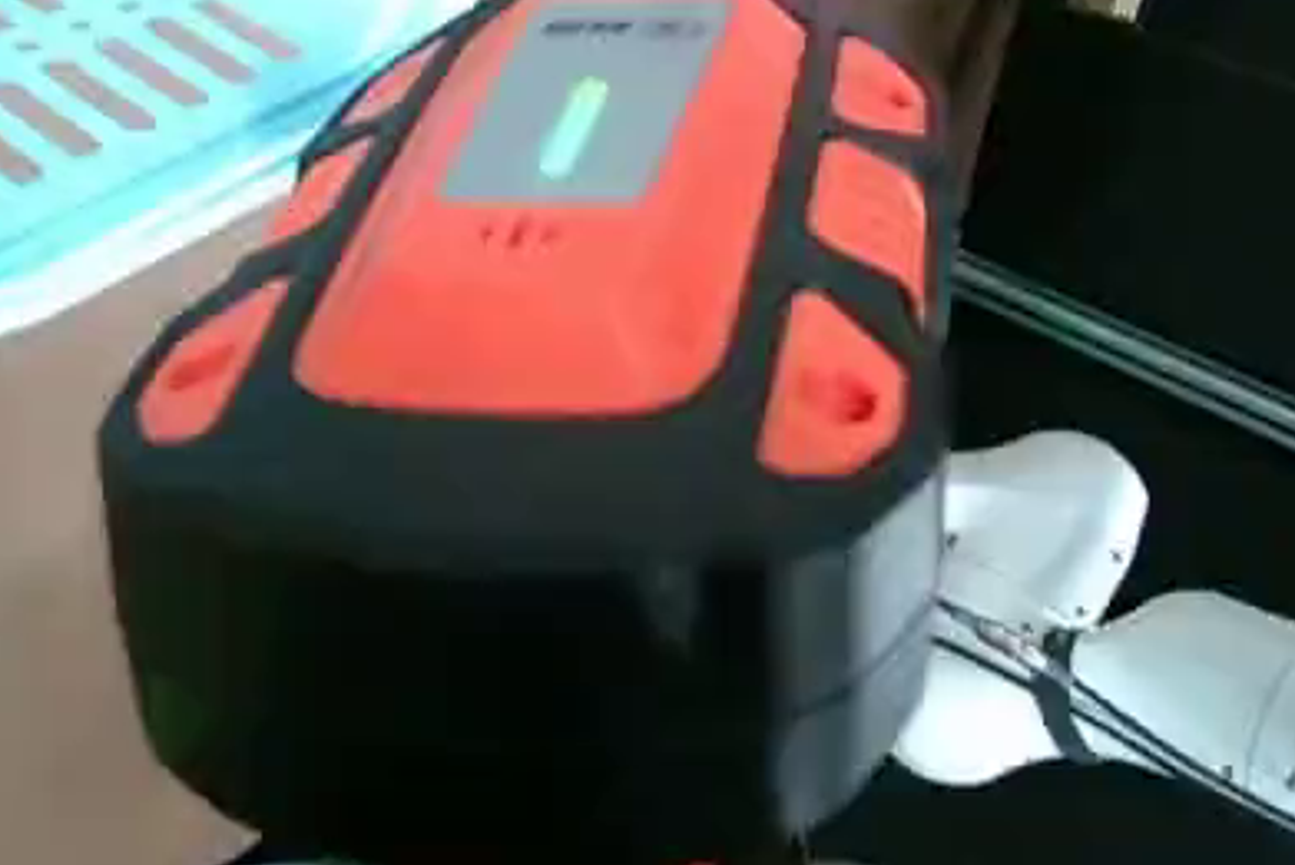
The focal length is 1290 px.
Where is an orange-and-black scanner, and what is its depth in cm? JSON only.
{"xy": [521, 498], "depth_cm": 8.0}
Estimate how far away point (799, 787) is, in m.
0.086
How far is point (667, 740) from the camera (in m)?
0.081
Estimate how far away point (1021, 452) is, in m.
0.871
